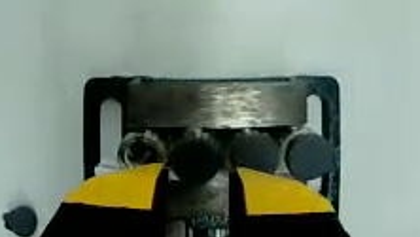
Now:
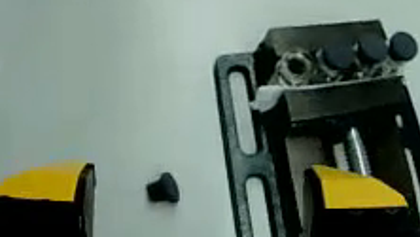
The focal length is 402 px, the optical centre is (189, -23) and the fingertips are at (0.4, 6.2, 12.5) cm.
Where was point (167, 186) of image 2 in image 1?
[17, 220]
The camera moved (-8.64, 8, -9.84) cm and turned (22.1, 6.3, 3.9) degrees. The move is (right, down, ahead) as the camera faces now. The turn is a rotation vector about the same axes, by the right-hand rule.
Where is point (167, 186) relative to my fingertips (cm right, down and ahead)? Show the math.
Same point in image 1: (17, 220)
Lens distortion: too large to triangulate
Depth by eye: about 20.1 cm
Right of the camera: about -1.2 cm
Down from the camera: about 11.6 cm
Offset = (right, down, depth) - fingertips = (-1.2, 11.6, 20.1) - (0.4, 6.2, 12.5) = (-1.6, 5.4, 7.6) cm
Between the fingers? no
